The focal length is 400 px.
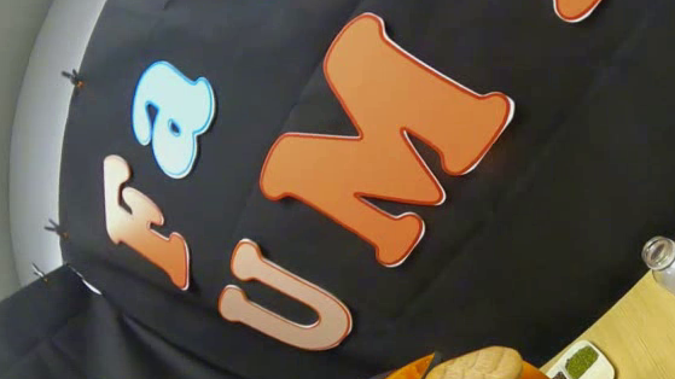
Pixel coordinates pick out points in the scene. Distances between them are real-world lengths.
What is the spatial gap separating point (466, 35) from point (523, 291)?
51.5 centimetres

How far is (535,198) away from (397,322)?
0.401m

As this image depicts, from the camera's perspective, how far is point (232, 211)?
0.762 metres

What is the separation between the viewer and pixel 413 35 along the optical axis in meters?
0.533

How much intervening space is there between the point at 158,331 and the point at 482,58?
3.827 feet

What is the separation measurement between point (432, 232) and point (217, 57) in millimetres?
528

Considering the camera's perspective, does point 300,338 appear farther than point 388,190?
Yes

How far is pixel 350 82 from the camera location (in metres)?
0.588

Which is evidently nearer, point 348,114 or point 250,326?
point 348,114

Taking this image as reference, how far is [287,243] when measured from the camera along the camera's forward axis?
0.744m

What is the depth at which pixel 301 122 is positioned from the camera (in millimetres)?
640

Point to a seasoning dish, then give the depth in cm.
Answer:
(582, 371), 50.3 cm

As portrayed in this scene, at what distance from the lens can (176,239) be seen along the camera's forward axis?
85.8 centimetres

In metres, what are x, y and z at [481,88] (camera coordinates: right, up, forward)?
(0.207, 0.172, 0.527)

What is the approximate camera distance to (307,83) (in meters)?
0.615

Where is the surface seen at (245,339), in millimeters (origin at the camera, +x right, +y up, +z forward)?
(-269, -439, 945)

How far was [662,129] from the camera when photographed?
44.3cm

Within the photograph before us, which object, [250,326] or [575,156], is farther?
[250,326]
